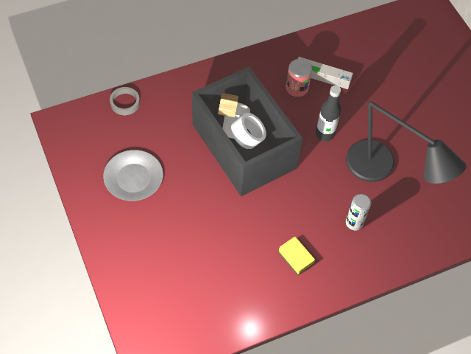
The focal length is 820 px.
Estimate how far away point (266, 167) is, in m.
2.384
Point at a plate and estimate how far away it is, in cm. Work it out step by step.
Position in the image: (132, 175)
Edges: (103, 175), (162, 175)
Size in the image = 162 − 103 = 59 px
Actual size ≈ 17.6 cm
Distance = focal length × actual size / size in the image = 820 × 17.6 / 59 = 244.6 cm
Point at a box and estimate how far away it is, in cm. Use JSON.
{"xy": [330, 74], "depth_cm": 264.7}
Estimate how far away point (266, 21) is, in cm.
385.7
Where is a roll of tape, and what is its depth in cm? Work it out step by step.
Position in the image: (252, 127)
Edges: (238, 118), (258, 143)
Size in the image = √((258 − 238)² + (143 − 118)²) = 32 px
Actual size ≈ 9.2 cm
Distance = focal length × actual size / size in the image = 820 × 9.2 / 32 = 235.7 cm
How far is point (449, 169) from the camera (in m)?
2.187
